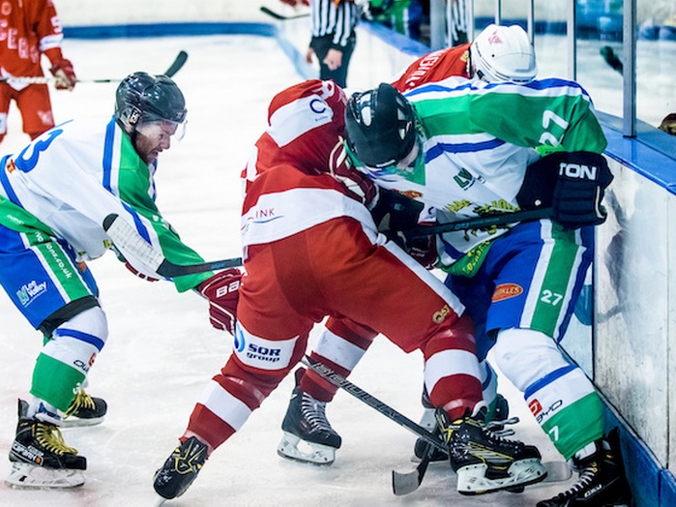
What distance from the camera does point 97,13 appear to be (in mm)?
28091

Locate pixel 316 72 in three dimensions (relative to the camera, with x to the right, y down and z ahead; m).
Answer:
(-0.16, -1.37, 17.92)

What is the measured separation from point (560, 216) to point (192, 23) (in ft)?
78.0

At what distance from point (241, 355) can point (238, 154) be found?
8250 millimetres

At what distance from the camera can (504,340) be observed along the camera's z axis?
444cm

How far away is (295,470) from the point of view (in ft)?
17.0

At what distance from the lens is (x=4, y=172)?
17.9 ft

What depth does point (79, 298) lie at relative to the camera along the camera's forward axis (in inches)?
202

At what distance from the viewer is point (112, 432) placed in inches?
226

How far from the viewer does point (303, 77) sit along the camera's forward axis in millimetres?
18889

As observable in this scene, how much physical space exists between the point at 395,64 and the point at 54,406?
24.8 feet

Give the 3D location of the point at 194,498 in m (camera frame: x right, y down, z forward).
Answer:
(-0.30, 0.51, 4.95)

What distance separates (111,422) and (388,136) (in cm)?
185

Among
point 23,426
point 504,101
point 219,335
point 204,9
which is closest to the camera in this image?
point 504,101

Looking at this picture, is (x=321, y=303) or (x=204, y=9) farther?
(x=204, y=9)

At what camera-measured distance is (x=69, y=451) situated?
520 centimetres

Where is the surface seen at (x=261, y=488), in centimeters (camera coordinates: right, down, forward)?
(-16, 50, 502)

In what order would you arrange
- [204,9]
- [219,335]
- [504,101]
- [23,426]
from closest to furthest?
[504,101], [23,426], [219,335], [204,9]

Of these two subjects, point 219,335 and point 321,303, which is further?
point 219,335

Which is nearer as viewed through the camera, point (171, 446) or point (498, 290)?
point (498, 290)

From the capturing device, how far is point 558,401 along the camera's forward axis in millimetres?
4253

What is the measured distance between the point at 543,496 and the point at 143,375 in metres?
2.01

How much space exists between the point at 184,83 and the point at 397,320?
14.8 meters
